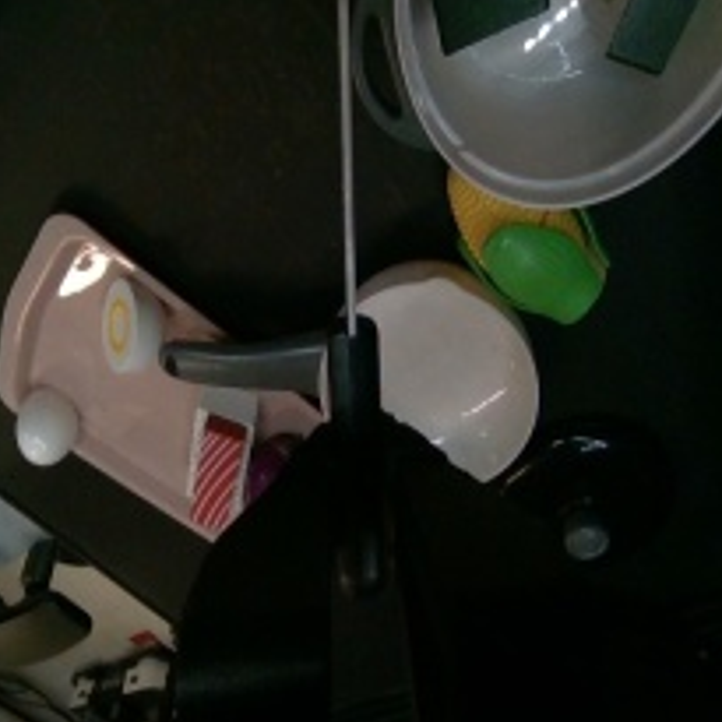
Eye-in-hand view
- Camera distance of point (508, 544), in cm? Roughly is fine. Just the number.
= 8
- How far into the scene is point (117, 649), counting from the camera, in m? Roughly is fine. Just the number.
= 2.14
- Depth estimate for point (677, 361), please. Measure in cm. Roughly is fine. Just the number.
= 31
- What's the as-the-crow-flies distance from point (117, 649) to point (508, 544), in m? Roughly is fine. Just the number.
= 2.44
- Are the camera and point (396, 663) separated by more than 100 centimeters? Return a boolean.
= False
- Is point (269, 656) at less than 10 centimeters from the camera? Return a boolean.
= True
